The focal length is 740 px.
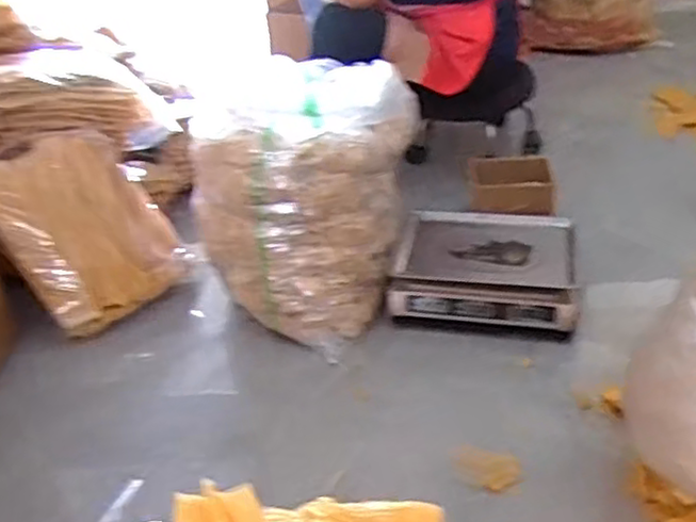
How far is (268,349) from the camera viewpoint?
124.3 centimetres

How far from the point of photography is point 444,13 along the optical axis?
5.069ft

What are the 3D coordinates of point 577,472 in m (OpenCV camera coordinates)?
(0.313, 0.289, 1.011)

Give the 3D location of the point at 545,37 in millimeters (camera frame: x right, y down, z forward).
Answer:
(646, -732, 2428)

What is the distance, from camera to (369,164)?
127.1cm

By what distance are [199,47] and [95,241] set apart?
1.463 meters

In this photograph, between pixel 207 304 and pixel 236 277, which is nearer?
pixel 236 277

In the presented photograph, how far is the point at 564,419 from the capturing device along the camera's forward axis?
1092 millimetres

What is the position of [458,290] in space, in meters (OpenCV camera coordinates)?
(0.194, 0.051, 1.298)

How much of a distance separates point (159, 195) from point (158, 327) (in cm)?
36.8

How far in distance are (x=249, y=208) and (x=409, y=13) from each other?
0.585 meters

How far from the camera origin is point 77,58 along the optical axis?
5.011 feet

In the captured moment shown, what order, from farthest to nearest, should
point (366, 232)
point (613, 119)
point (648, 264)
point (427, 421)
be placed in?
point (613, 119) → point (648, 264) → point (366, 232) → point (427, 421)

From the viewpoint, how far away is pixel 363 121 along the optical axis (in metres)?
1.246

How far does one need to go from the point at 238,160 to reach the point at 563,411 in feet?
2.113

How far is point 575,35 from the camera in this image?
235.2 centimetres

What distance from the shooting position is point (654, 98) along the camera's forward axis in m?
2.212

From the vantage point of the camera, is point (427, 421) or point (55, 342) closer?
point (427, 421)

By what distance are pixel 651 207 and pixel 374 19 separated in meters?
0.738

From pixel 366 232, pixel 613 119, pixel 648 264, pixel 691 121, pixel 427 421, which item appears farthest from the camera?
pixel 613 119

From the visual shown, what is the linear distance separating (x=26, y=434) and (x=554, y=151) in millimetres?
1378

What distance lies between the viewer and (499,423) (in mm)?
1101
